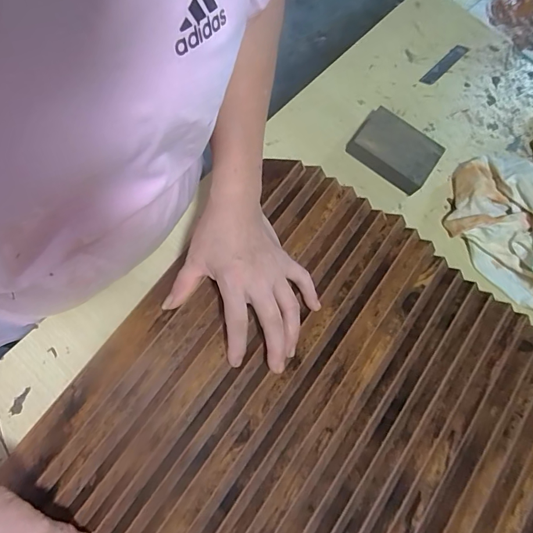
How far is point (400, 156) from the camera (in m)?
0.49
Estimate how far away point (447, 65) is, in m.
0.56
